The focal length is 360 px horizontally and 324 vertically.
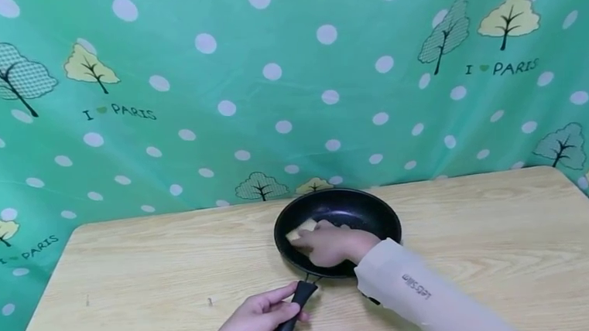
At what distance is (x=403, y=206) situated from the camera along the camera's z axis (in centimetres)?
68.4

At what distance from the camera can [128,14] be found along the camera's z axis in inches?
17.83

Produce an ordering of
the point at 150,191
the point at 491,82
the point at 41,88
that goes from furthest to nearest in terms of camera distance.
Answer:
the point at 150,191 → the point at 491,82 → the point at 41,88

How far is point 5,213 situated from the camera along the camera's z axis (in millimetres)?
647

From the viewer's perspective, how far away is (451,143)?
69.4cm

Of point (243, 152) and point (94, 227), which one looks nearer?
point (243, 152)

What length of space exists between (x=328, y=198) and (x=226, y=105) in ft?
0.869

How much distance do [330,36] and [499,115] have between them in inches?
13.83

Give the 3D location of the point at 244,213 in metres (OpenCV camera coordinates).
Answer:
(-0.100, 0.107, 0.717)

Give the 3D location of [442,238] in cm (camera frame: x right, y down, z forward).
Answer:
(25.6, 14.0, 61.4)

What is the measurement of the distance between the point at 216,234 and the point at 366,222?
0.939ft

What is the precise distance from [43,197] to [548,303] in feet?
2.859

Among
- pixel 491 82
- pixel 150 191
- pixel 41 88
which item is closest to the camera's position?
pixel 41 88

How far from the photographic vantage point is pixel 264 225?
687 millimetres

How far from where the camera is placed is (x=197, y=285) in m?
0.583

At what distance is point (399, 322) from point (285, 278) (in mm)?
192

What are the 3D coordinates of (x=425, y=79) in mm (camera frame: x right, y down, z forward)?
(203, -145, 586)

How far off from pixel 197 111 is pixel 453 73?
416mm

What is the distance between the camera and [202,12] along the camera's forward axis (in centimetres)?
47.0

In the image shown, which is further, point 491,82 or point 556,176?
point 556,176

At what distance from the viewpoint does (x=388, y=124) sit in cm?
62.7

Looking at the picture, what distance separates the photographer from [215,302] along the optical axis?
0.556 m
